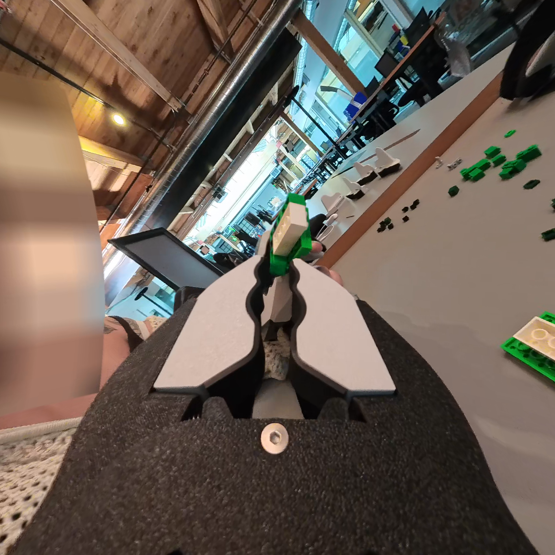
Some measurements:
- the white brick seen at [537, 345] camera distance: 0.12 meters.
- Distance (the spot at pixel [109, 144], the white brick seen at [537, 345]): 5.01 meters.
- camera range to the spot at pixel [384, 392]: 0.06 meters.
